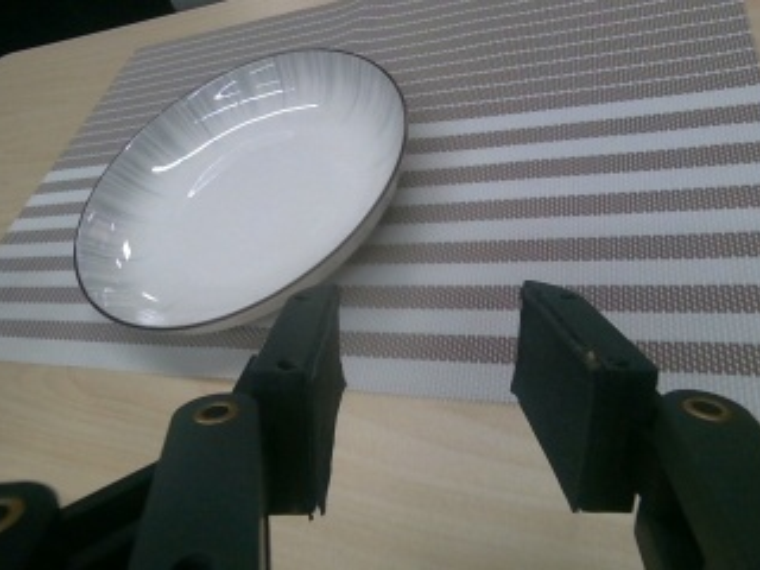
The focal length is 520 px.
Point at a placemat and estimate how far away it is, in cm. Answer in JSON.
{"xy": [597, 179], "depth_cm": 22.6}
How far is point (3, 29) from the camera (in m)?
0.998
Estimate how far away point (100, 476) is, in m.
0.226
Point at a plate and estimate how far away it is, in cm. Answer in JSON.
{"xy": [241, 195], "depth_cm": 29.8}
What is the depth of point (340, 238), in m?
0.254
